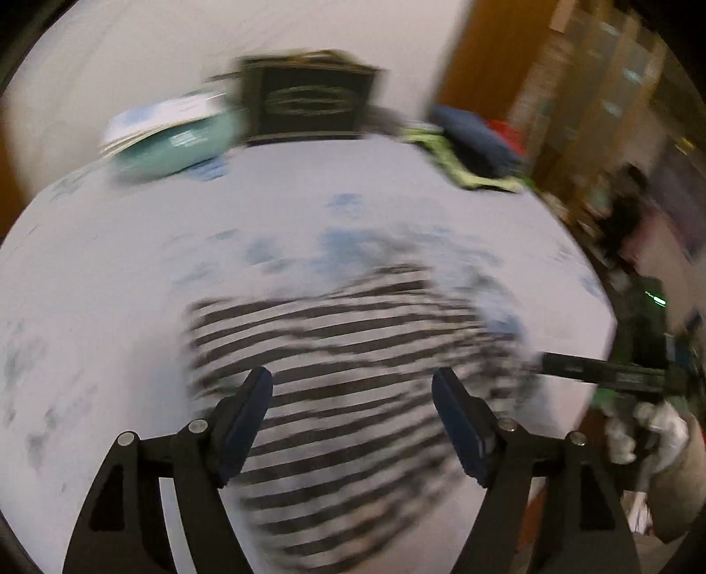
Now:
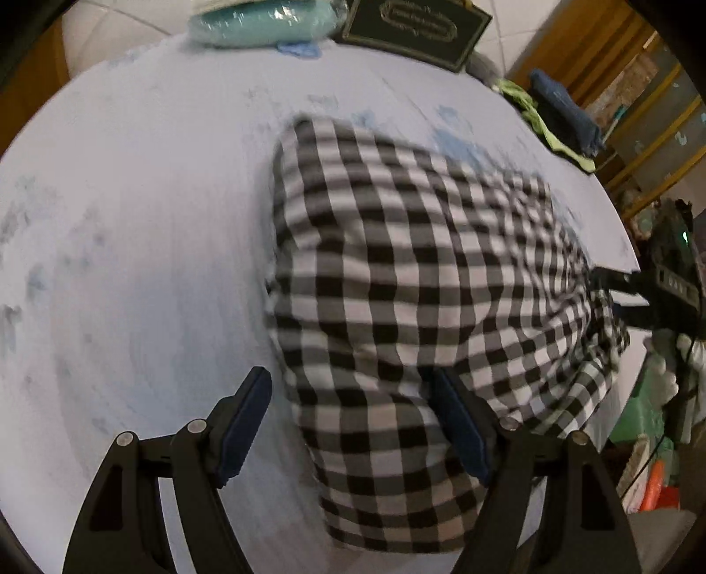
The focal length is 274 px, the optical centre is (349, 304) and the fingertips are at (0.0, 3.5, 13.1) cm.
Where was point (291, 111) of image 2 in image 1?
[200, 259]
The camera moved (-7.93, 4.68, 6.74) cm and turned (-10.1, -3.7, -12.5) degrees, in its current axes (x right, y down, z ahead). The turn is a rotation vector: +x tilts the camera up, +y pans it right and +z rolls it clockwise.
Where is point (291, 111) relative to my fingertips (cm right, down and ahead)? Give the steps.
Same point in image 1: (200, 259)
Lens distortion: too large to triangulate
Estimated depth ≈ 20.9 cm
Right of the camera ≈ -5.5 cm
Down from the camera ≈ -18.2 cm
Offset = (right, down, depth) − fingertips = (-5.5, -18.2, 20.9) − (0.0, 3.5, 13.1) = (-5.5, -21.7, 7.8) cm
Would the fingertips close on that exact spot? no
